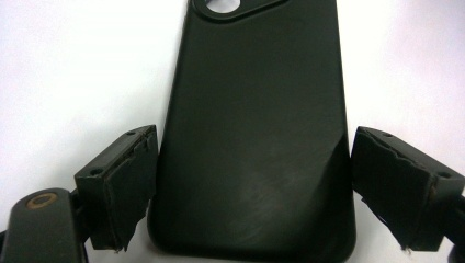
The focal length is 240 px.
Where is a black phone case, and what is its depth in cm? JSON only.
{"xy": [252, 203], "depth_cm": 8.4}
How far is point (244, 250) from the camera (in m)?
0.079
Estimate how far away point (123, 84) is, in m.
0.113
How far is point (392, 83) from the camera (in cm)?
11.9
